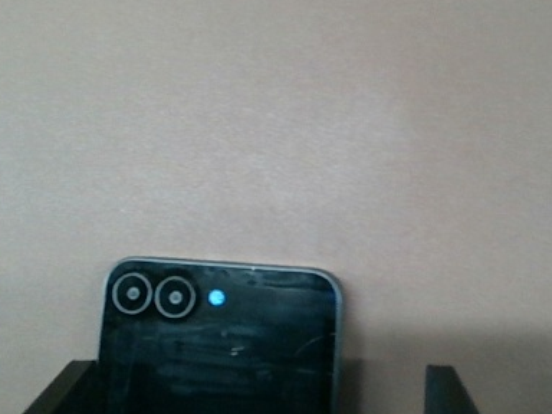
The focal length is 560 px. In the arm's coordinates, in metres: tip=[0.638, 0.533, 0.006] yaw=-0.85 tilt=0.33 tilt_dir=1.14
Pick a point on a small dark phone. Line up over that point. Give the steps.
Small dark phone: at (219, 352)
Spot straight below the gripper: (267, 378)
Offset right in the image ≈ -0.013 m
Offset up in the image ≈ 0.008 m
Image right, in the arm's axes = (cos(yaw), sin(yaw)) = (cos(-0.85), sin(-0.85)) = (0.660, -0.751)
Image up, in the arm's axes = (-sin(yaw), cos(yaw)) = (0.751, 0.660)
Move = offset right × image right + offset up × image up = -0.013 × (0.660, -0.751) + 0.008 × (0.751, 0.660) = (-0.003, 0.015) m
Target = tip + move = (0.638, 0.533) + (-0.003, 0.015) = (0.635, 0.548) m
Distance to move = √((-0.003)² + 0.015²) = 0.015 m
Lined up already (within 0.02 m)? 0.015 < 0.02, so yes
